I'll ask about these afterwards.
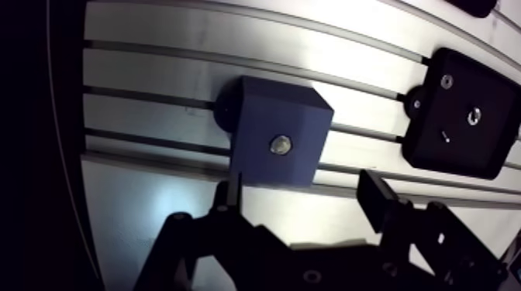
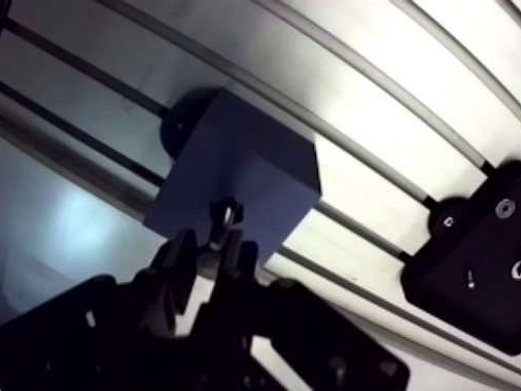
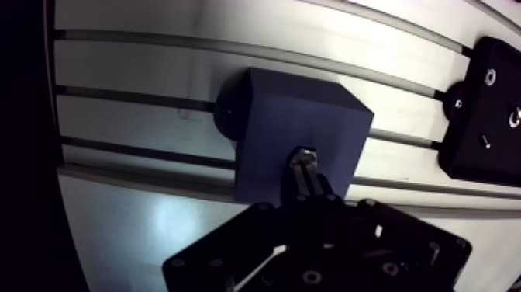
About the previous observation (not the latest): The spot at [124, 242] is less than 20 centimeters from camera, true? nope
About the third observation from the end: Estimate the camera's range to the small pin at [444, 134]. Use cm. Roughly 31.4 centimeters.
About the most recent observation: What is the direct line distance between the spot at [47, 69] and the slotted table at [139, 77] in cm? roughly 9.1 centimeters
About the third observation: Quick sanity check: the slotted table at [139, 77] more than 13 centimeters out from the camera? yep
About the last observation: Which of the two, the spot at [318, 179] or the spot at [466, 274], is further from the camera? The spot at [466, 274] is further.
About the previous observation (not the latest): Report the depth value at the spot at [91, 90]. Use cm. Close to 25.8 centimeters.
